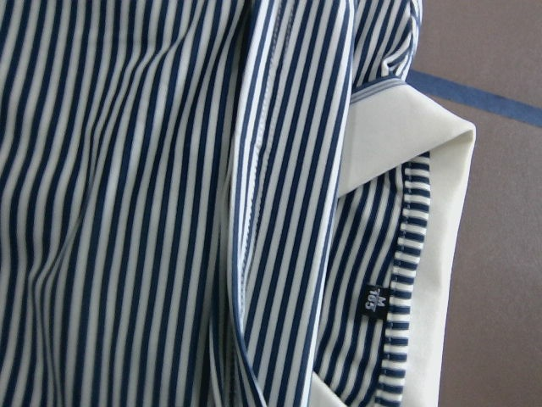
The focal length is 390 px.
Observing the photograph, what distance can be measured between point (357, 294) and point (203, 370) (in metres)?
0.072

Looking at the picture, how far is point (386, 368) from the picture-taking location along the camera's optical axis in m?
0.169

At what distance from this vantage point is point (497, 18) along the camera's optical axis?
0.670 feet

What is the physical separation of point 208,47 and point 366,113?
0.072 m

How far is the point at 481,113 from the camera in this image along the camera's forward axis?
0.199 metres

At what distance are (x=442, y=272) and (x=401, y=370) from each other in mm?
46

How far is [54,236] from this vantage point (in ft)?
0.492

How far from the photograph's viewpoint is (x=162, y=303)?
15.3 cm

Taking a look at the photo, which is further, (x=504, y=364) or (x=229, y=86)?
(x=504, y=364)

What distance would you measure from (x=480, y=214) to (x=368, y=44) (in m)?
0.100

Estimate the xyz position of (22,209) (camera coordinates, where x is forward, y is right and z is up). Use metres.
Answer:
(0.148, -0.095, -0.003)

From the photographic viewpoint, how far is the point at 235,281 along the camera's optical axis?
0.151 m

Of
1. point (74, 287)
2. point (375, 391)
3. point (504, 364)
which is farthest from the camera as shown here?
point (504, 364)

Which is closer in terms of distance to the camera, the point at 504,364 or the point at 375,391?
the point at 375,391

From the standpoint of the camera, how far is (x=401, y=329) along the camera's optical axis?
0.564ft

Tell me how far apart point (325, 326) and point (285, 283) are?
0.102 feet

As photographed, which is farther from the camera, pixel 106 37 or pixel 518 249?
pixel 518 249

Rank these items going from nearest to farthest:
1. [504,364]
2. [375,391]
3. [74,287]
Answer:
[74,287] → [375,391] → [504,364]

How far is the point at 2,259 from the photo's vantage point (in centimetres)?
15.0

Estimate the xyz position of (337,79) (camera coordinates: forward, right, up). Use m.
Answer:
(0.162, 0.027, 0.051)

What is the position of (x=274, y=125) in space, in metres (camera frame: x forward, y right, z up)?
(0.163, 0.001, 0.032)

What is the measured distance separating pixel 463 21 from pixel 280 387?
196 millimetres

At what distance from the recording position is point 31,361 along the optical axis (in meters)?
0.148
